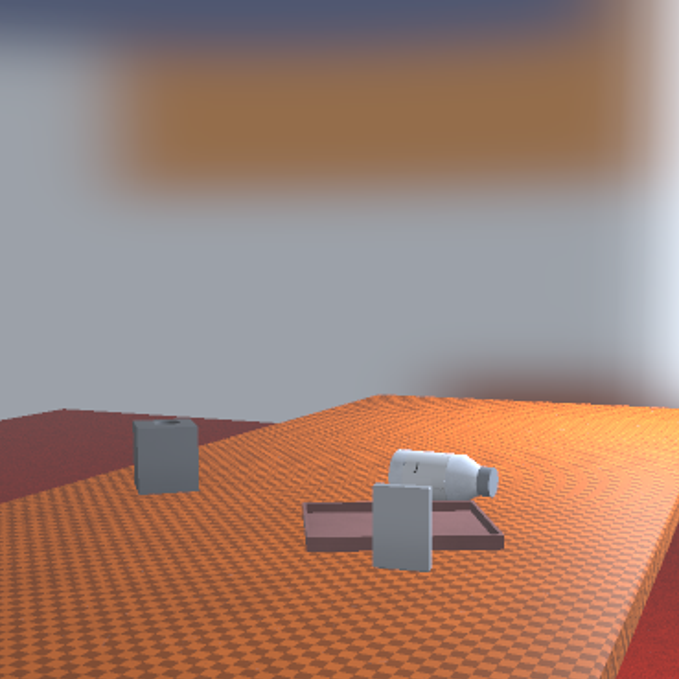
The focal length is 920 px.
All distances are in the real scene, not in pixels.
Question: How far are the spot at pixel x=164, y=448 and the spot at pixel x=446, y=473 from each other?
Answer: 12.0 in

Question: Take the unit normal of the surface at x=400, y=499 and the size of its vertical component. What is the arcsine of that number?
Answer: 0 deg

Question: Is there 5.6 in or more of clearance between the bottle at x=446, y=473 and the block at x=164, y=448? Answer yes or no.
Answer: yes

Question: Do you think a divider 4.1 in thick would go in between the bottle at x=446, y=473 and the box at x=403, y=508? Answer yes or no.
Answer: yes

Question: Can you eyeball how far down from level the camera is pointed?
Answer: 3 deg

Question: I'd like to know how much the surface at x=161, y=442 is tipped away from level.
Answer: 90 deg

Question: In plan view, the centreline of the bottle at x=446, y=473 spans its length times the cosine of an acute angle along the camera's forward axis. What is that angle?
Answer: 62 deg

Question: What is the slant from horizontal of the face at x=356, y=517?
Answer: 2 deg

